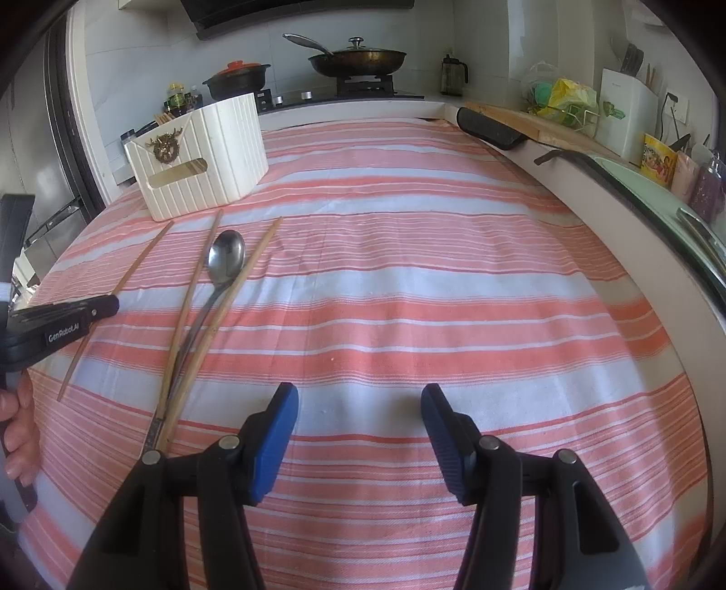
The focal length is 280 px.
Tell me which of the black-edged board near column 490, row 130 and the holder near column 200, row 159 is more distant from the lens.
(1) the black-edged board
(2) the holder
Answer: (1) the black-edged board
Pick the nearer of the surface at column 503, row 459 and the surface at column 371, row 240.
(1) the surface at column 371, row 240
(2) the surface at column 503, row 459
Answer: (2) the surface at column 503, row 459
what is distance of the surface at column 435, row 542 to the camera
(1) 27.2 cm
(2) 11.9 cm
(3) 7.8 cm
(4) 18.0 cm
Answer: (3) 7.8 cm
Compared with the surface at column 469, row 493, is the surface at column 483, row 397 farther from the camera?
(1) No
(2) Yes
Answer: (2) Yes
Which is at less depth: the surface at column 161, row 434 or the surface at column 328, row 200?
(1) the surface at column 328, row 200
(2) the surface at column 161, row 434
Answer: (2) the surface at column 161, row 434
Estimate, in the real 3D scene, the distance from the holder near column 200, row 159 to the black-edged board near column 490, row 130.
(1) 42.8 cm
(2) 158.1 cm
(3) 82.3 cm
(4) 303.9 cm
Answer: (1) 42.8 cm
Tell me the distance between the surface at column 161, row 434 and the surface at column 371, row 240.
(1) 19.3 cm
(2) 32.9 cm
(3) 55.9 cm
(4) 11.3 cm
Answer: (1) 19.3 cm
